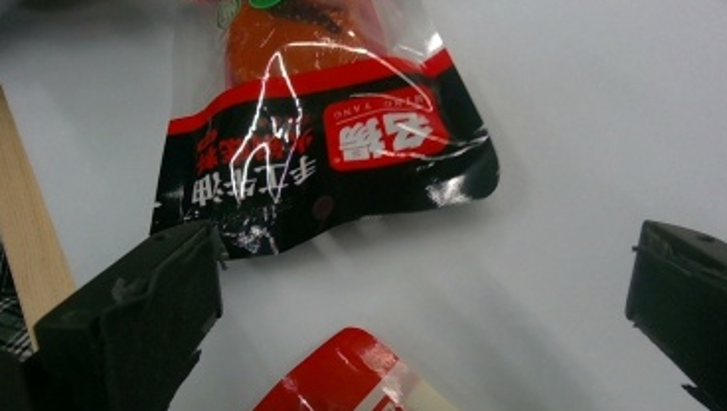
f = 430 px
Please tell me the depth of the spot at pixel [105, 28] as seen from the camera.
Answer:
234mm or so.
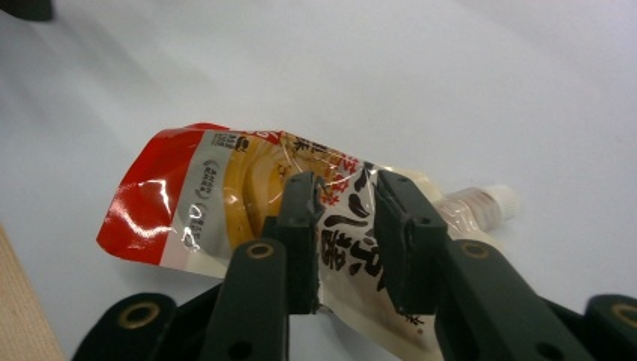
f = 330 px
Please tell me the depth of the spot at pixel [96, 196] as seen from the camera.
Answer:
162mm or so.
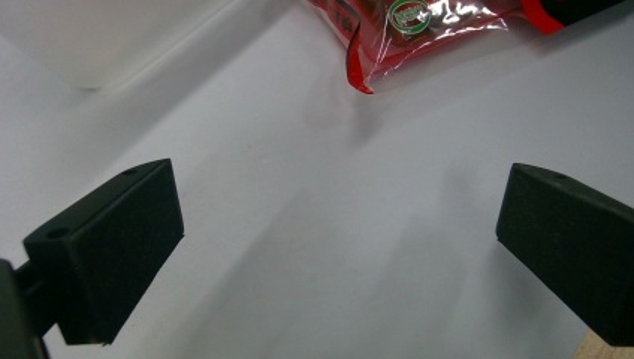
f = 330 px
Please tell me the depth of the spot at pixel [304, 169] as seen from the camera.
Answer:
136mm or so.
